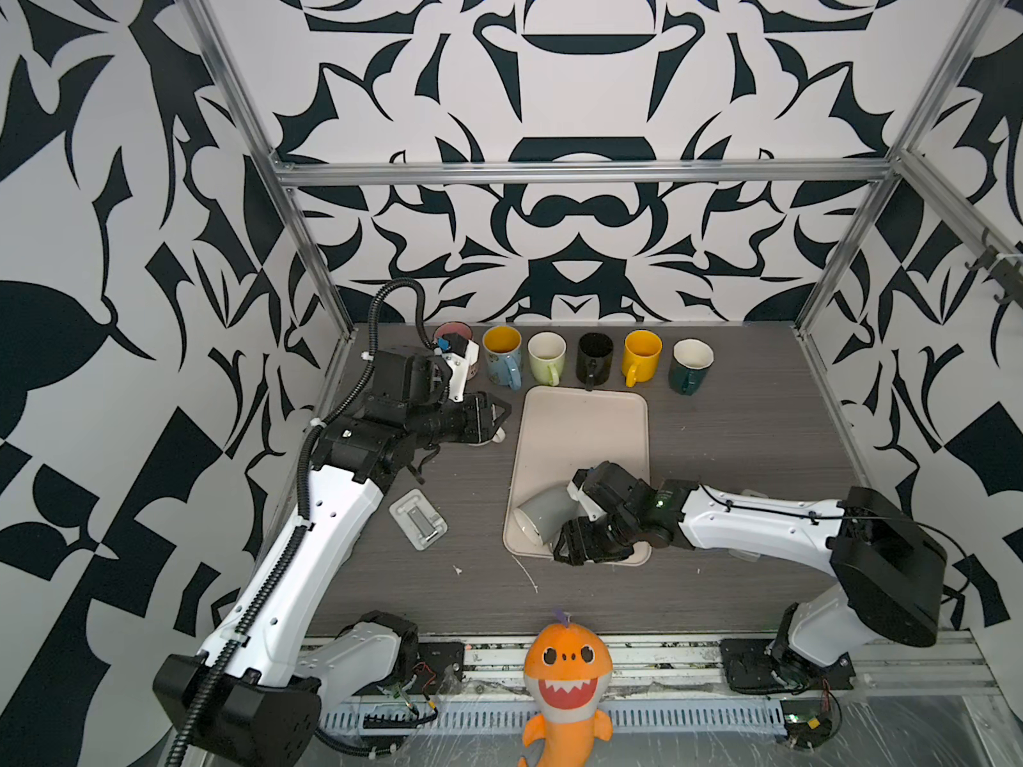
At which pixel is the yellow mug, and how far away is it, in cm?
(641, 353), 105.3 cm
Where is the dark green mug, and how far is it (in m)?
(691, 362), 1.055 m
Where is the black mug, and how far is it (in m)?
(594, 353), 1.088 m
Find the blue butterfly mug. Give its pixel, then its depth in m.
(502, 349), 1.036 m
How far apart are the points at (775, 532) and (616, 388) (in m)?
0.640
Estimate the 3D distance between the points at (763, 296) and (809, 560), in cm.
86.0
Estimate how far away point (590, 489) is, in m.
0.676
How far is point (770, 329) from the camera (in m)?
1.252
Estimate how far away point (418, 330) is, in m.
0.623
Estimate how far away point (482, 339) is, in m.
1.050
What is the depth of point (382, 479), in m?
0.505
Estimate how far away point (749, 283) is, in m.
1.187
